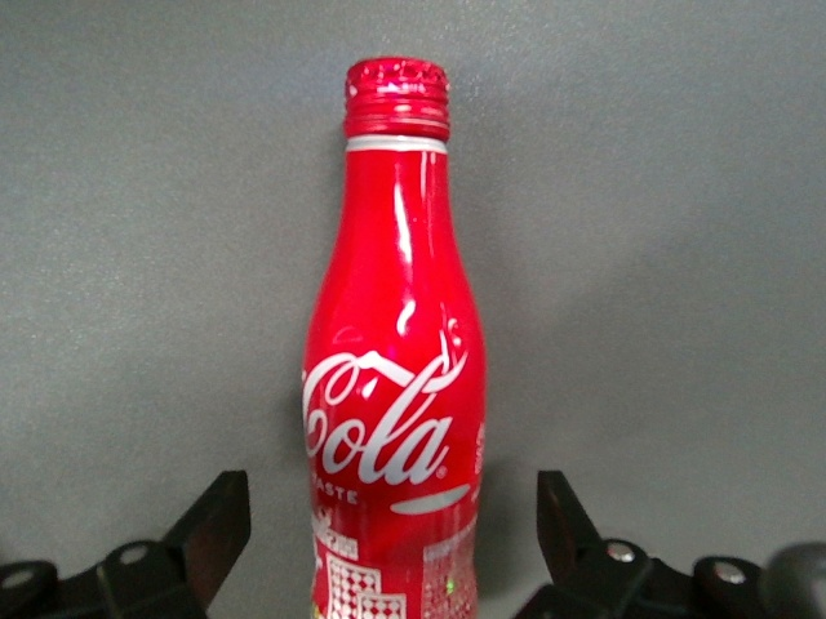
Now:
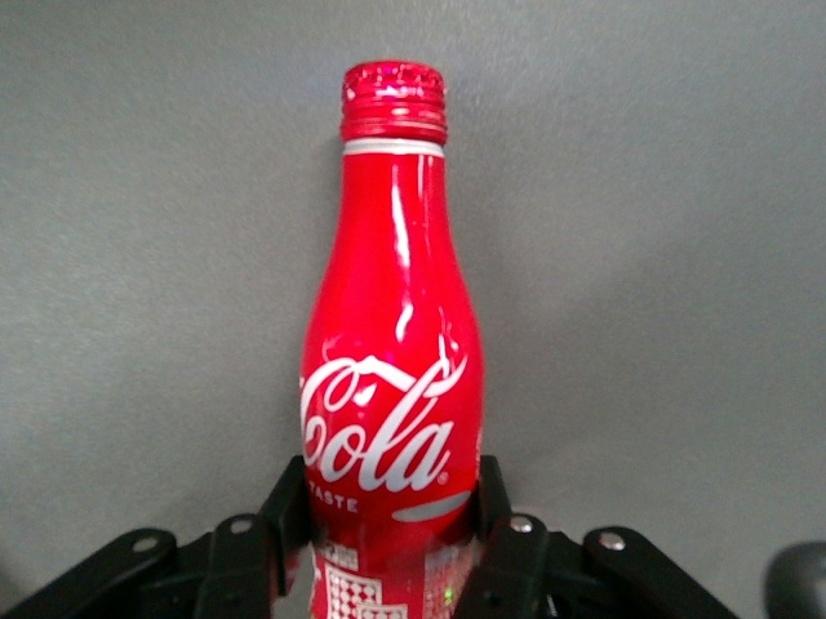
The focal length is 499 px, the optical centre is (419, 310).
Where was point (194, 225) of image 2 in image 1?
[188, 219]
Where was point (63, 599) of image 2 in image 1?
on the gripper
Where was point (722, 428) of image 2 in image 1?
[725, 425]
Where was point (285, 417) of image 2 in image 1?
[282, 412]
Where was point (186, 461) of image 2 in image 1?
[184, 455]
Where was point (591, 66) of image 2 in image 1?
[595, 54]
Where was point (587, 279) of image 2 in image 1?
[589, 273]
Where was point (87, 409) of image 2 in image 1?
[84, 404]
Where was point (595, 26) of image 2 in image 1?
[599, 12]
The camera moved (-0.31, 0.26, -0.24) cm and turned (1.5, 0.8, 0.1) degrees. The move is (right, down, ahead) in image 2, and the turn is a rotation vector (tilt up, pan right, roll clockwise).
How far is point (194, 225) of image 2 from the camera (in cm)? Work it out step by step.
In image 1: (188, 219)
Lens distortion: small
Without the rotation = (188, 219) rotated by (-1.5, -0.8, -0.1) degrees = (180, 232)
Disparity in x = 180 − 194 = -14 px
Pixels from centre = 180 − 419 = -239 px
Depth = (focal length × move right − pixels from centre × move ahead) / disparity = (499 × (-0.31) − (-239) × (-0.24)) / (-14) = (-154.69 − 57.36) / (-14) = -212.05 / (-14) = 15.1 cm
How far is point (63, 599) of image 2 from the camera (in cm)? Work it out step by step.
In image 1: it moves with the camera, so can't triangulate
Estimated depth ≈ 8.5 cm
